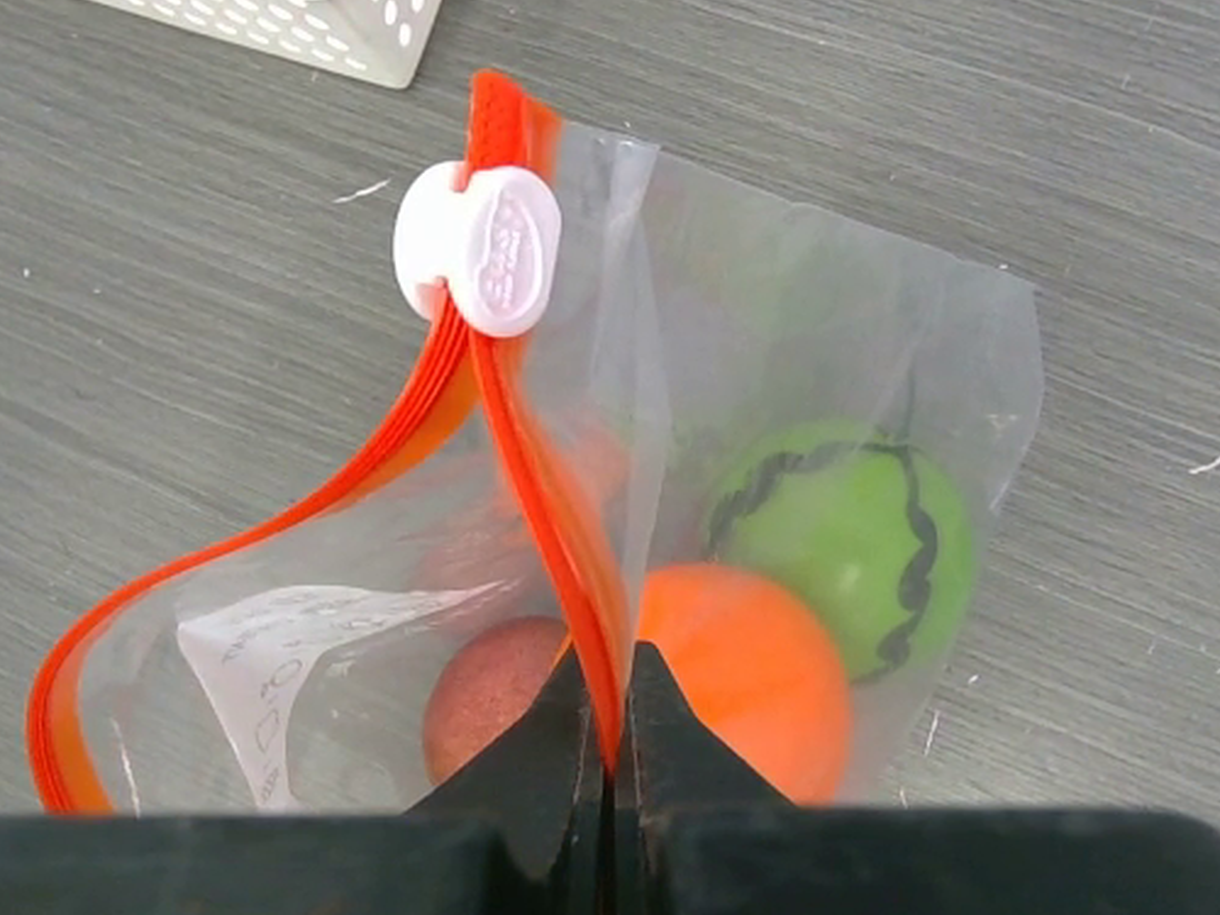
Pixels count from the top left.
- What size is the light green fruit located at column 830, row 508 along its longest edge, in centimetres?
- 9.9 centimetres, roughly.
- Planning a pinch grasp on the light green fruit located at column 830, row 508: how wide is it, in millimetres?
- Somewhere near 69 millimetres.
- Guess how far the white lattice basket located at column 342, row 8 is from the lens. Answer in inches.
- Roughly 12.6 inches from the viewpoint.
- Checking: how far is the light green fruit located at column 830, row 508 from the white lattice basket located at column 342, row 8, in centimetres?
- I get 24.3 centimetres.
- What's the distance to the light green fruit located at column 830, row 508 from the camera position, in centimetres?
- The light green fruit located at column 830, row 508 sits about 35.5 centimetres away.
